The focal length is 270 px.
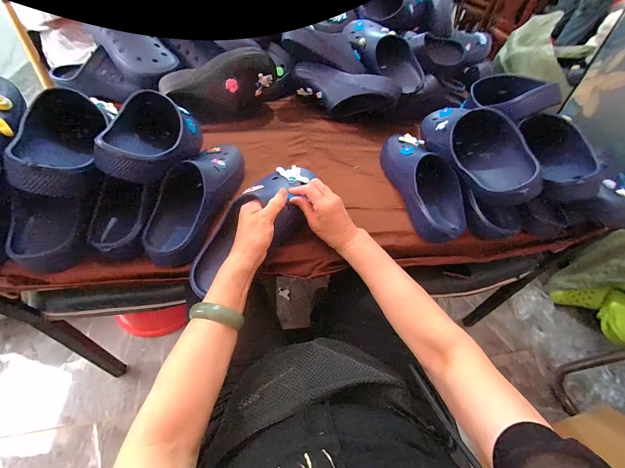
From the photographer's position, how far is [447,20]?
34.62 inches

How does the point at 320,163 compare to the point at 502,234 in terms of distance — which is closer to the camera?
the point at 502,234

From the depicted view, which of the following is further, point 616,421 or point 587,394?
point 587,394

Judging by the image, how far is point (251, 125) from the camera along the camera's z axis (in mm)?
700

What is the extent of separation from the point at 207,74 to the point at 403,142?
0.483 meters

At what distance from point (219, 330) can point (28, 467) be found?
88.8 cm

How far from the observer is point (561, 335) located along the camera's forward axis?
41.62 inches

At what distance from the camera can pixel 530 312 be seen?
1113 millimetres

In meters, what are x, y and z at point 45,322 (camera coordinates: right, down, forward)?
(-0.576, 0.191, 0.577)

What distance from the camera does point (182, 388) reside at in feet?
0.881

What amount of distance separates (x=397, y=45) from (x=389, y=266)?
0.657 m

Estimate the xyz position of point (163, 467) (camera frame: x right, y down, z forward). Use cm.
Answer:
(-12.8, 19.9, 22.9)

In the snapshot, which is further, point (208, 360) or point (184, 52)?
point (184, 52)

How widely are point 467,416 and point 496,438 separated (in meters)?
0.041

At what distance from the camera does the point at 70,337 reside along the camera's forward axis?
0.643 m

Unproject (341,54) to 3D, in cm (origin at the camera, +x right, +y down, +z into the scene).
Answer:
(7.3, -45.1, 67.3)

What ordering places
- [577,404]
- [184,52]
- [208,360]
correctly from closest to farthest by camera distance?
[208,360], [184,52], [577,404]

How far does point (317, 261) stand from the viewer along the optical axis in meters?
0.466

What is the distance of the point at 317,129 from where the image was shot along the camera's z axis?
0.676m

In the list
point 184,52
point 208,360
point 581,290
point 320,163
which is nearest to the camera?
point 208,360

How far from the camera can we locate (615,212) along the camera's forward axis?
0.484 metres

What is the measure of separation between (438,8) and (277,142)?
75.1 centimetres

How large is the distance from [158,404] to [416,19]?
1.173m
